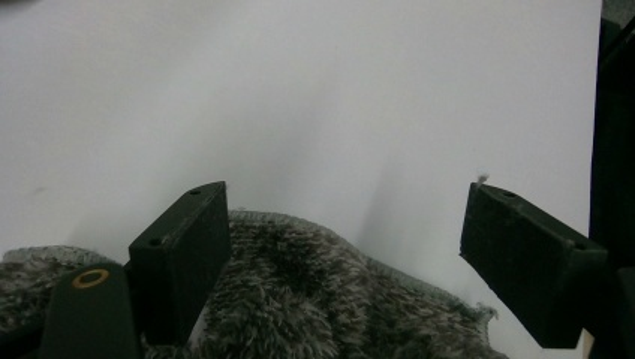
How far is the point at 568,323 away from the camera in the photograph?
68 mm

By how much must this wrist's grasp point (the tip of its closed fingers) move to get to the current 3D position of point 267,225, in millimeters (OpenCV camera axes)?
(-30, 11, 15)

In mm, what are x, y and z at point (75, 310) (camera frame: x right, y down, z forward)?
(-39, 22, 53)

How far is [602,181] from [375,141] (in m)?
0.225

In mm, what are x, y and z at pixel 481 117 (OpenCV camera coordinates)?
(95, -35, 185)

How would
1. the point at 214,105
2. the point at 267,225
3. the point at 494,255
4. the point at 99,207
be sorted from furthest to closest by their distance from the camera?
1. the point at 214,105
2. the point at 99,207
3. the point at 267,225
4. the point at 494,255

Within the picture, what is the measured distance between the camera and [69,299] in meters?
0.055

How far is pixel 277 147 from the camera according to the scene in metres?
0.167

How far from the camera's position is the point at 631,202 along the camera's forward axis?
0.252 meters

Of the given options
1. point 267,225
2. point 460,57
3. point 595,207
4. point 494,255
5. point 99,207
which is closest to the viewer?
point 494,255

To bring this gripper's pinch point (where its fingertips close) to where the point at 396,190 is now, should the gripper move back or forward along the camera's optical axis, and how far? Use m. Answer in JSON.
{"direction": "forward", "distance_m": 0.051}

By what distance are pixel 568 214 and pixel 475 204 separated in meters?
0.112

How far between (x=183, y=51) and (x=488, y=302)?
0.675 ft

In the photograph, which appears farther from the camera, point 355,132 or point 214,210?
point 355,132

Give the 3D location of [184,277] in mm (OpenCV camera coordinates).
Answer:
(-28, 21, 69)

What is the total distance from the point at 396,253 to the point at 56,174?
166 millimetres

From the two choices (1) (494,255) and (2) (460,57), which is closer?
(1) (494,255)

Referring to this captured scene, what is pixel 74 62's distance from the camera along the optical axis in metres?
0.178

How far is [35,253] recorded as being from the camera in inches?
3.82

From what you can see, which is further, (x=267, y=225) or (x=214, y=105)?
(x=214, y=105)

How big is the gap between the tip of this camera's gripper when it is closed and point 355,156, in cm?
6.0

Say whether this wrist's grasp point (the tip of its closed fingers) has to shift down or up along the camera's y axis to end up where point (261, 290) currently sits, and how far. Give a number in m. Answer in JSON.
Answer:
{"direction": "down", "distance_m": 0.027}

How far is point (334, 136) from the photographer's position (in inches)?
6.77

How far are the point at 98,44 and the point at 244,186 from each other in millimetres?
124

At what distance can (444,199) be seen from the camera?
16.3 centimetres

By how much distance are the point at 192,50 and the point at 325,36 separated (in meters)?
0.079

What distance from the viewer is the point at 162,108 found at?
0.171 m
